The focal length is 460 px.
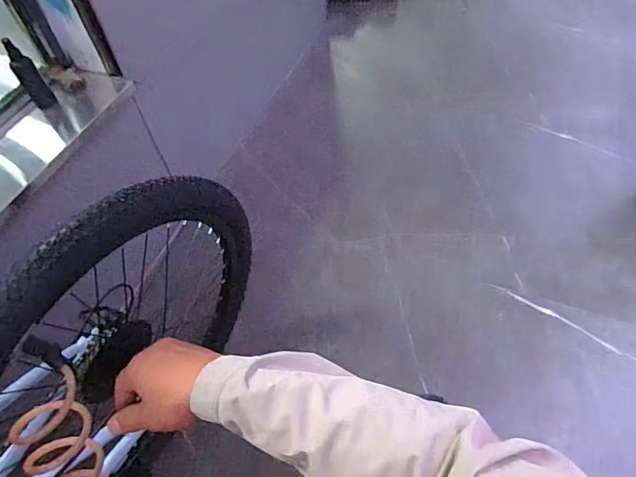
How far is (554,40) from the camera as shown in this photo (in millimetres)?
1533

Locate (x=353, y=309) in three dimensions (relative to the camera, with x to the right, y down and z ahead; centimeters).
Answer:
(8.0, 15.7, 103.3)

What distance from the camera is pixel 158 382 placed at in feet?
1.41

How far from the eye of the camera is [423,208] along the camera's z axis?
1203 millimetres

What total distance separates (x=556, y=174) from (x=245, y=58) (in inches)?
36.71

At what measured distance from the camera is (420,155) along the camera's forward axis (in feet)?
4.38

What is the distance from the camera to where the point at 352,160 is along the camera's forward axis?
1344 millimetres

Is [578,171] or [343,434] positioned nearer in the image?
[343,434]

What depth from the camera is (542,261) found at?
1.10 metres

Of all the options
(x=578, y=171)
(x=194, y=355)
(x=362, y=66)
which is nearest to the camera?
(x=194, y=355)

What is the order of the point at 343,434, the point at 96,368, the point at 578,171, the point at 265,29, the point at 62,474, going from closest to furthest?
the point at 343,434 < the point at 62,474 < the point at 96,368 < the point at 578,171 < the point at 265,29

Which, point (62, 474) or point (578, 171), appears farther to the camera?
point (578, 171)

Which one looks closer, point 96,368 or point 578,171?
point 96,368

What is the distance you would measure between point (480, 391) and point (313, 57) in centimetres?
121.2

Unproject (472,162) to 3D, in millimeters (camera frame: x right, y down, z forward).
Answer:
(436, -213, 1286)

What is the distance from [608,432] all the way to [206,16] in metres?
1.28

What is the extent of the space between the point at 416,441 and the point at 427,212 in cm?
89.8

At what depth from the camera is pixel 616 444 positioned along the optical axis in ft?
2.76

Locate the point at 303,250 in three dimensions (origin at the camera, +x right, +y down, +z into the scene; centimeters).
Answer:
(-3.4, 2.9, 114.8)

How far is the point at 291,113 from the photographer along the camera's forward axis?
4.825 ft

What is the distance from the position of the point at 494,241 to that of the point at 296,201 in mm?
516

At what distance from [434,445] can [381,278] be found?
73.9 centimetres

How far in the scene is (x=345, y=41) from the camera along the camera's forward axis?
1661 millimetres
